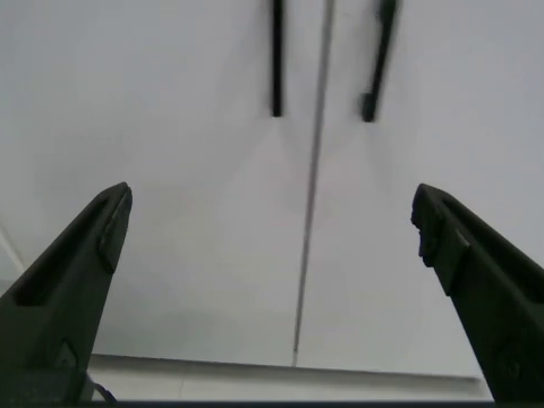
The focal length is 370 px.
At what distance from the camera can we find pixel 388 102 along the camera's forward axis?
0.368 metres

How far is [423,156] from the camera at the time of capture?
0.408 meters

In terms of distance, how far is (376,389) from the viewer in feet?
2.123

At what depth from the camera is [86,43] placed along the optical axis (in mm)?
322

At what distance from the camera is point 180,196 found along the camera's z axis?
437 millimetres

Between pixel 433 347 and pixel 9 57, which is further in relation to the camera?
pixel 433 347

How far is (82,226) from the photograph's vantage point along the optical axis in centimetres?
9.9

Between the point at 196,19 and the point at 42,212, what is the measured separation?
318mm

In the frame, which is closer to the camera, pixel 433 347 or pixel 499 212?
pixel 499 212

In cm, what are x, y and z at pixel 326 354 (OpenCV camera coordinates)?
(9.4, 26.1, 64.9)

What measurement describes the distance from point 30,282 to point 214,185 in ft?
1.155

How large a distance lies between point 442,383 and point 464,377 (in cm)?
5.1

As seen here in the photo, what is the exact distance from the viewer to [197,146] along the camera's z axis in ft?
1.292

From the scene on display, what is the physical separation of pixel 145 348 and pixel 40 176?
0.379 meters

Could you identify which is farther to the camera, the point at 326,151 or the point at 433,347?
the point at 433,347

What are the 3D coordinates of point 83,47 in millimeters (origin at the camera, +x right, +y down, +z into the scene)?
(-171, -142, 323)

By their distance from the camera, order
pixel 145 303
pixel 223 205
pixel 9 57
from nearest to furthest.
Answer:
pixel 9 57 < pixel 223 205 < pixel 145 303

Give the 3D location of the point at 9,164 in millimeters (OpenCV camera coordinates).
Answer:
(-303, -45, 406)

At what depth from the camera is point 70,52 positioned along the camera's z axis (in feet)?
1.072

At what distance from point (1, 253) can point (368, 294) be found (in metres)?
0.527

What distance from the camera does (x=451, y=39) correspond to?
1.080 ft

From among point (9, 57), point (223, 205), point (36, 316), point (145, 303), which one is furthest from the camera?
point (145, 303)

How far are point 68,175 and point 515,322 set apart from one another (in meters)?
0.446
